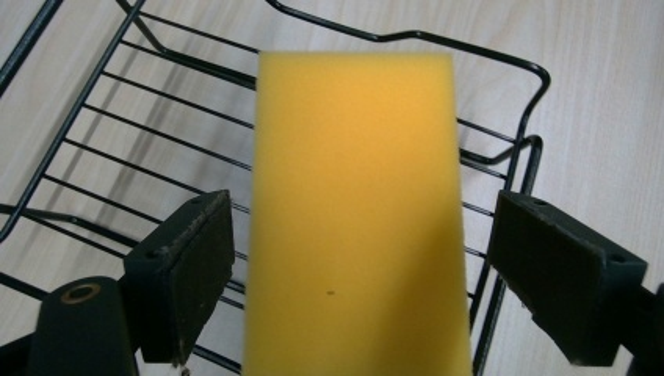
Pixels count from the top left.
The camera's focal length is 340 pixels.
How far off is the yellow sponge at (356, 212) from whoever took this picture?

About 11 centimeters.

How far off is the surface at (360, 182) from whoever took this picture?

About 11 centimeters.

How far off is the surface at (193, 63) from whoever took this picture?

About 19 centimeters.

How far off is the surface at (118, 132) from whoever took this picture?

About 18 centimeters.

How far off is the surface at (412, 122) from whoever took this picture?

About 11 centimeters.

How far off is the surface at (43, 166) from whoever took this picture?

About 14 centimeters.

